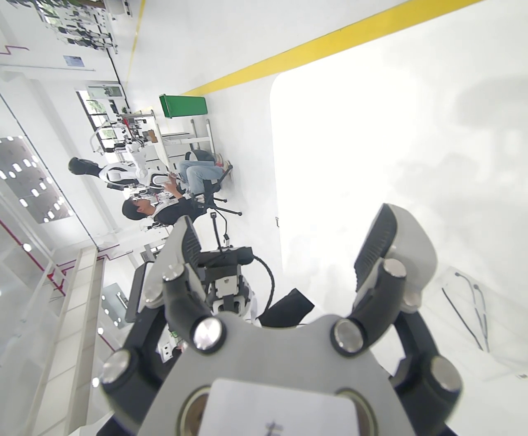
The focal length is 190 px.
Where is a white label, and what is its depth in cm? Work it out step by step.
Position in the image: (239, 408)
Endpoints: (206, 407), (354, 407)
Size in the image = 354 - 206 = 148 px
True size ~ 3.6 cm
Distance = focal length * true size / size in the image = 190 * 3.6 / 148 = 4.6 cm
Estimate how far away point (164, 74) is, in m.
3.125
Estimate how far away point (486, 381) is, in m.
0.249
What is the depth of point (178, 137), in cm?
287.3
